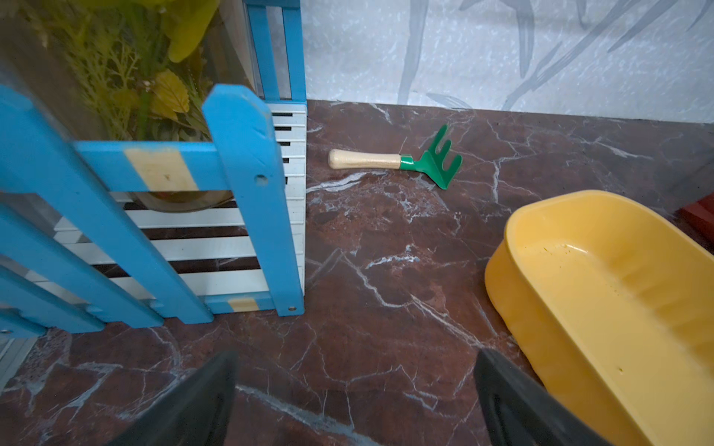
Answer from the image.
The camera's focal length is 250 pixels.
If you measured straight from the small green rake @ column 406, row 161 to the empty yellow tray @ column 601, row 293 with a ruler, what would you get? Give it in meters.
about 0.229 m
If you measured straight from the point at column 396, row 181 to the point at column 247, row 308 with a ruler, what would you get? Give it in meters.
about 0.210 m
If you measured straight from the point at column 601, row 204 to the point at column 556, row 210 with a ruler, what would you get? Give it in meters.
about 0.046 m
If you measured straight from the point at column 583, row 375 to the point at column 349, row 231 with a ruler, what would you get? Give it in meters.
about 0.195 m
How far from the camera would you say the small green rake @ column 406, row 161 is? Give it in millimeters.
about 312 mm
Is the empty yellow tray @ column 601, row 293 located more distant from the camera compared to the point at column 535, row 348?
yes
